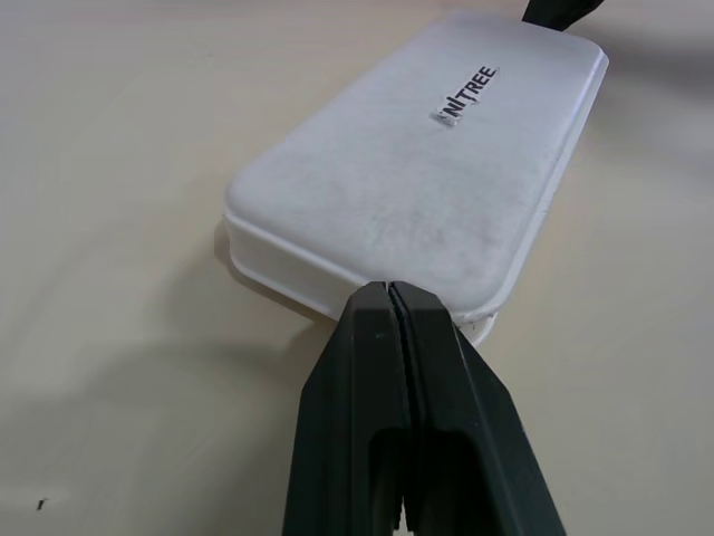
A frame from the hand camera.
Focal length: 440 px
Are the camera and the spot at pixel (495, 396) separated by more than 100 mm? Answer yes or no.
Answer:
no
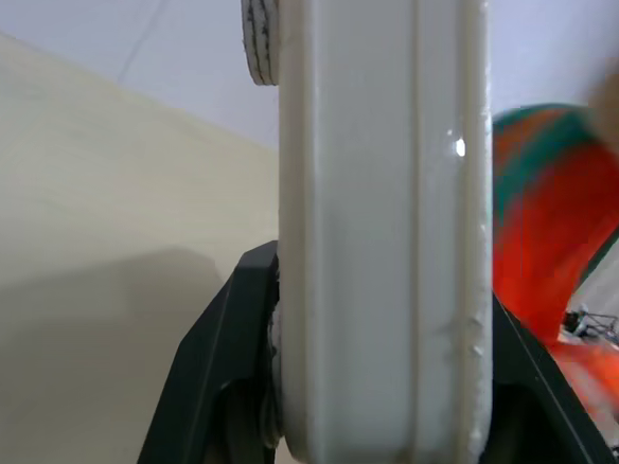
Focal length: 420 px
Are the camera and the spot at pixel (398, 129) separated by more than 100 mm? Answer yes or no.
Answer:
no
